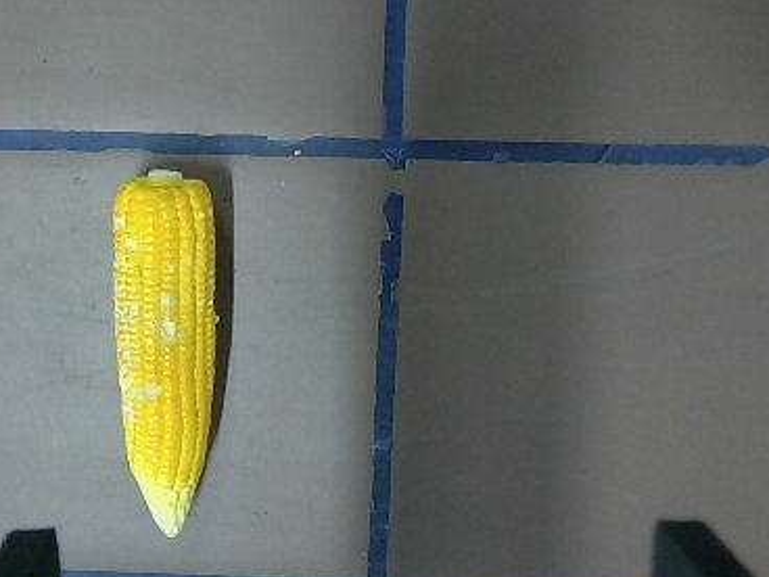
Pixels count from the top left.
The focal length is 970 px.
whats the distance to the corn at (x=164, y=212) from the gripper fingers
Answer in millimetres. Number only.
290
